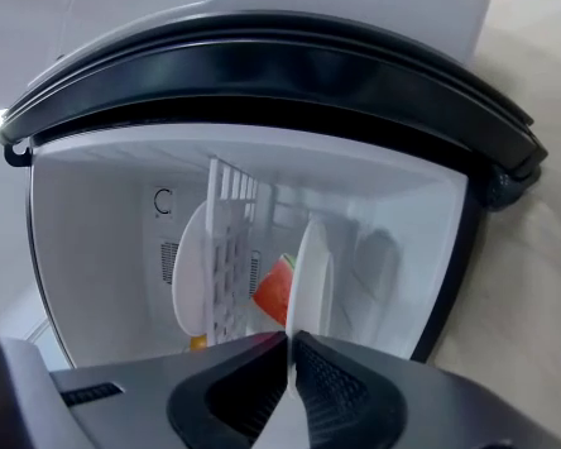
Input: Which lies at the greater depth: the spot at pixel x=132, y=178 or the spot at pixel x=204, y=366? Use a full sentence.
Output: Of the spot at pixel x=132, y=178 and the spot at pixel x=204, y=366, the camera is farther from the spot at pixel x=132, y=178.
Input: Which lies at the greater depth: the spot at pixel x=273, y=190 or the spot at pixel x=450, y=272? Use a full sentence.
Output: Of the spot at pixel x=273, y=190 and the spot at pixel x=450, y=272, the camera is farther from the spot at pixel x=273, y=190.
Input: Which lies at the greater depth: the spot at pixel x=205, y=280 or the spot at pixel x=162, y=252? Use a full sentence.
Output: Of the spot at pixel x=205, y=280 and the spot at pixel x=162, y=252, the camera is farther from the spot at pixel x=162, y=252.
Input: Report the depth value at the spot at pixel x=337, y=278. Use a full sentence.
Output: Measured from the camera, the spot at pixel x=337, y=278 is 30.4 cm away.
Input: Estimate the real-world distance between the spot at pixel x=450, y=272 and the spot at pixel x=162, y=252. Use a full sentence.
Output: The 3D distance between the spot at pixel x=450, y=272 and the spot at pixel x=162, y=252 comes to 43.0 cm.
